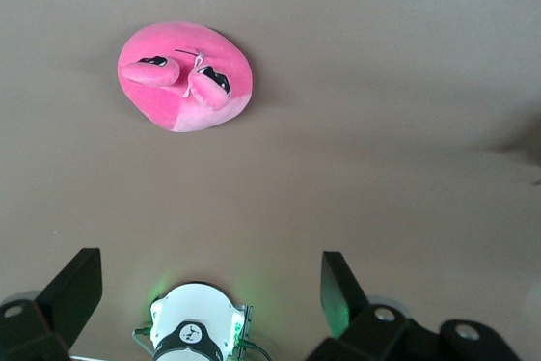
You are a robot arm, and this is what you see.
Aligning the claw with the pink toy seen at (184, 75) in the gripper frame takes 2.0 inches to the left and 4.1 inches up.
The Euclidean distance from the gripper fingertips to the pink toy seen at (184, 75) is 12.2 inches.
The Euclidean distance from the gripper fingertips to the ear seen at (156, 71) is 11.1 inches.
